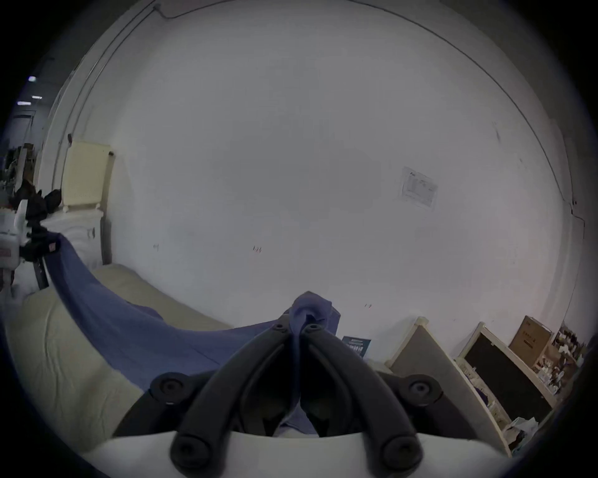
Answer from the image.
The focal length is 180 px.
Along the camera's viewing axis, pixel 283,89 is 67 cm out.
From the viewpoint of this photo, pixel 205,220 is 79 cm away.
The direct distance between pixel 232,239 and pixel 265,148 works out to 45 cm.
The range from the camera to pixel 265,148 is 73 cm.
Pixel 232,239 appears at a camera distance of 80 cm.
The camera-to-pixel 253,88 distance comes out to 67 cm.
